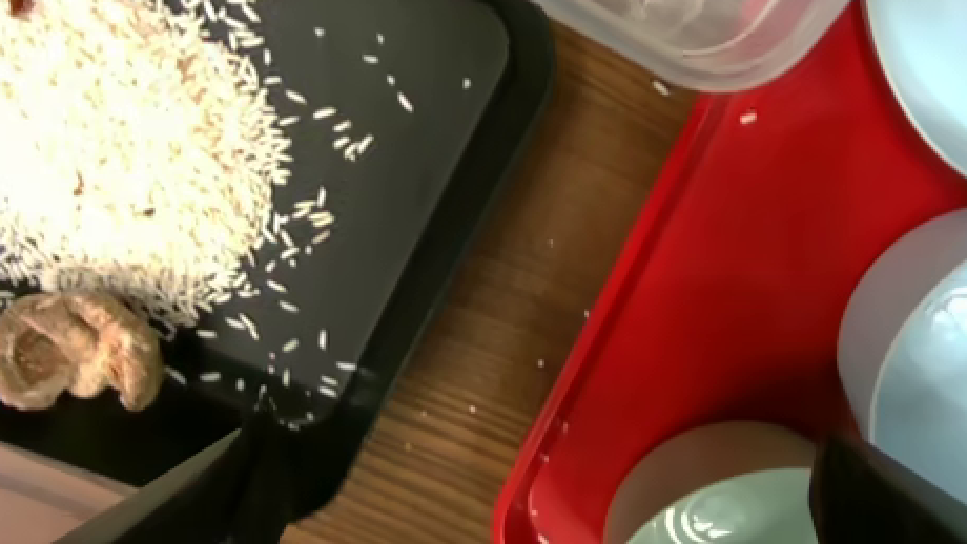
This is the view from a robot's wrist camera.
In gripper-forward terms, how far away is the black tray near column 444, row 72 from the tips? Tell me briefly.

Close to 14.2 centimeters.

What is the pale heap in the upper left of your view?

It looks like a pile of uncooked rice.

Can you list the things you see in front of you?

I see a black tray with rice and a lumpy tan object on it, a red tray with pale rounded cups or bowls, a clear plastic container and a wooden surface.

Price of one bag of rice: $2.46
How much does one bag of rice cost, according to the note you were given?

$2.46

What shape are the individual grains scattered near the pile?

They are short, thin and elongated.

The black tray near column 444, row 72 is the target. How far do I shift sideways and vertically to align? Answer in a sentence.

Move 3.3 centimeters to the left and 2.0 centimeters up to align with the black tray near column 444, row 72.

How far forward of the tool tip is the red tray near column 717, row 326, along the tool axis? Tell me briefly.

Roughly 13.9 centimeters.

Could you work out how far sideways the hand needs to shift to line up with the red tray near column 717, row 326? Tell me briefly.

From here, 6.2 centimeters to the right.

